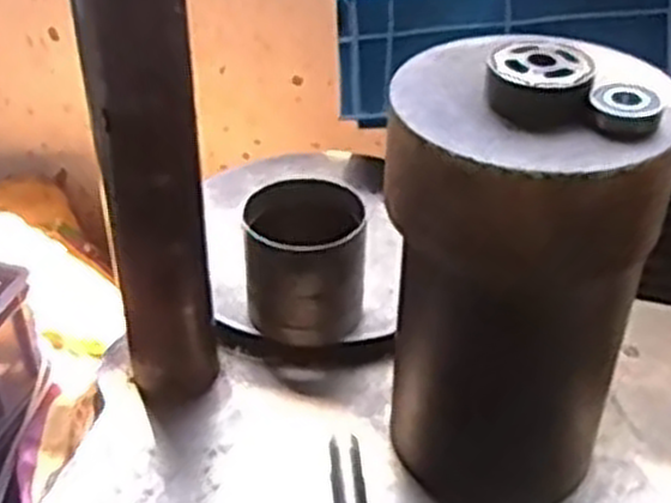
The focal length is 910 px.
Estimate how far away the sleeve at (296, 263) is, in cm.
68.1
